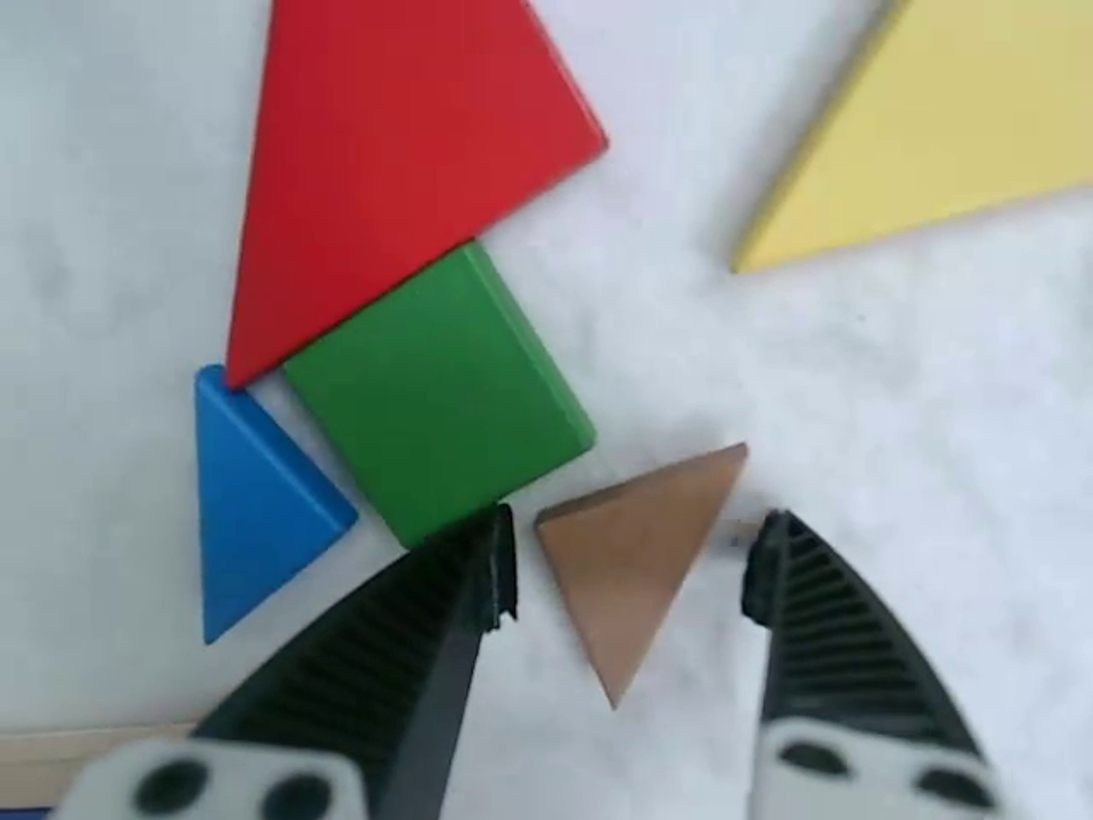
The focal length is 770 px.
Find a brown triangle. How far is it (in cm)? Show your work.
Location: (634, 545)
Endpoints: (552, 507), (683, 578)
Apparent size = √((683 − 552)² + (578 − 507)²) = 149 px
Actual size ≈ 2.4 cm
Depth = focal length × actual size / apparent size = 770 × 2.4 / 149 = 12.4 cm
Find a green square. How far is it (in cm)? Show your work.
Location: (438, 392)
Endpoints: (377, 301), (501, 498)
Apparent size = √((501 − 377)² + (498 − 301)²) = 233 px
Actual size ≈ 3.7 cm
Depth = focal length × actual size / apparent size = 770 × 3.7 / 233 = 12.2 cm
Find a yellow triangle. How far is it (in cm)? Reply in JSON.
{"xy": [941, 137], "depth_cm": 10.3}
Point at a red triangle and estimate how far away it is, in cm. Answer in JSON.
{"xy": [393, 154], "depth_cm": 11.4}
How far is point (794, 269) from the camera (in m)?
0.118
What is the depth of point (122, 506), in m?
0.147
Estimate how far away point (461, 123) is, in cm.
11.1
